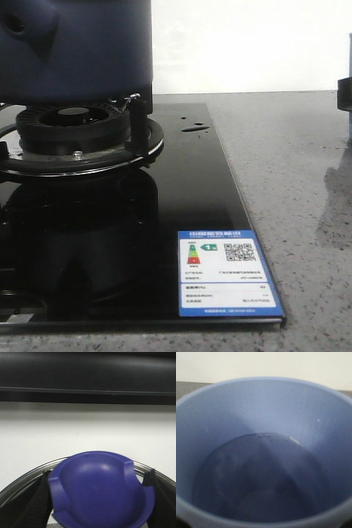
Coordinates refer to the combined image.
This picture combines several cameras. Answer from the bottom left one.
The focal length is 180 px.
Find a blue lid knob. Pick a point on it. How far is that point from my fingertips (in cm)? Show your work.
Where the fingertips would meet: pixel (99, 484), depth ≈ 11.6 cm
Blue lid knob: pixel (99, 484), depth ≈ 11.5 cm
Forward = object depth - fingertip depth = 11.5 - 11.6 = -0.1 cm
Right of the fingertips ≈ 0.0 cm
Down from the fingertips ≈ 0.0 cm
Straight-line distance = √(forward² + right² + down²) = √((-0.1)² + 0.0² + 0.0²) = 0.1 cm
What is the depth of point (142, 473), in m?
0.159
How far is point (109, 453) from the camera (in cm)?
12.5
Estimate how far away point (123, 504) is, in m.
0.102
